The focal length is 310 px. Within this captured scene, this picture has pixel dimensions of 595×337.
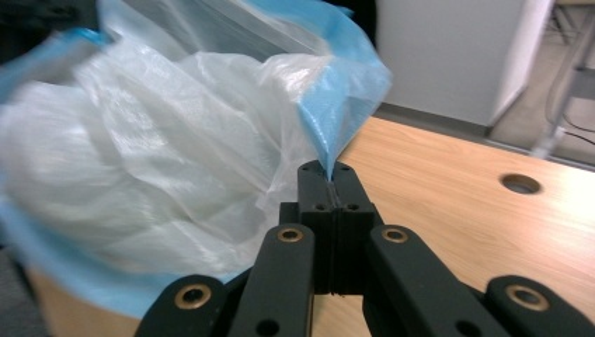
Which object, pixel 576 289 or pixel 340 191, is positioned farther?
pixel 576 289

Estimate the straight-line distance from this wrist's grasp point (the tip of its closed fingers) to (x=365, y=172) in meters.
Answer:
0.384

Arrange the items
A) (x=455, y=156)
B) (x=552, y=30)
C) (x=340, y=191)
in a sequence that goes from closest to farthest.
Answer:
(x=340, y=191) → (x=455, y=156) → (x=552, y=30)

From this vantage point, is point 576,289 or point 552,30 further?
point 552,30

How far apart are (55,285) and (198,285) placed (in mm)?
403

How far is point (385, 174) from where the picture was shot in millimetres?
471

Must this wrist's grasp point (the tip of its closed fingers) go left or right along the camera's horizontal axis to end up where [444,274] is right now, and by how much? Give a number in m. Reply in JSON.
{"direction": "right", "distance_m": 0.020}

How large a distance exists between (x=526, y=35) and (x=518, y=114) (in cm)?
48.1

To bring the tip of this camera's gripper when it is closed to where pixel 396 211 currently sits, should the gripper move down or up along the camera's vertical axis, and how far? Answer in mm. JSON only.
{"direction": "down", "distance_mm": 48}

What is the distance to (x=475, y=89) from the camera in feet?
5.480

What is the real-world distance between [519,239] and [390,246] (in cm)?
36.8

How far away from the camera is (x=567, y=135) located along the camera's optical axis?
65.11 inches

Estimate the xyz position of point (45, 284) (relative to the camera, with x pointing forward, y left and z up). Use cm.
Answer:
(35.0, 29.0, -13.4)

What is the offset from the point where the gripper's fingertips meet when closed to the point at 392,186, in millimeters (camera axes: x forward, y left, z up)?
(335, -132, -17)

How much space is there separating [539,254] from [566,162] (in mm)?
1538

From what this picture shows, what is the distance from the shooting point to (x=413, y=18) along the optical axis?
1.698 metres

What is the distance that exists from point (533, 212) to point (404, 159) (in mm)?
186

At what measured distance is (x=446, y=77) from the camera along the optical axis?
5.704ft

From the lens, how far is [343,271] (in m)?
0.084

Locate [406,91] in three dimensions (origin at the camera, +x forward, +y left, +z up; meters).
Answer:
(1.939, -0.704, 0.492)

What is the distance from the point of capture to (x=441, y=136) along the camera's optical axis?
21.89 inches

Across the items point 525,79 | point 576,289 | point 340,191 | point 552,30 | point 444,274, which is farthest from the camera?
point 552,30

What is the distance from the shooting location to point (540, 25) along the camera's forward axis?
1.821m

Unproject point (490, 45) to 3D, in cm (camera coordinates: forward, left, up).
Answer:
(152.6, -98.3, 62.3)

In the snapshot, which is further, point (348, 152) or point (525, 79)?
point (525, 79)

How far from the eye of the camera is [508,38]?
146.9cm

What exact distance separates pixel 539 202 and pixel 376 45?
174.3 cm
